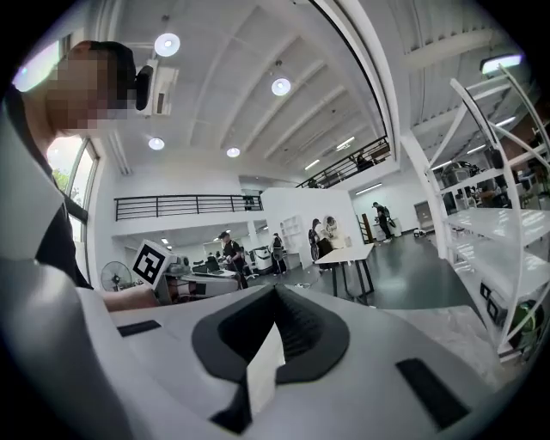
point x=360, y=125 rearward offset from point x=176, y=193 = 1.2 m
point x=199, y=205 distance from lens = 4.7 m
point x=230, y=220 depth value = 5.2 m
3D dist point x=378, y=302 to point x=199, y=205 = 5.8 m
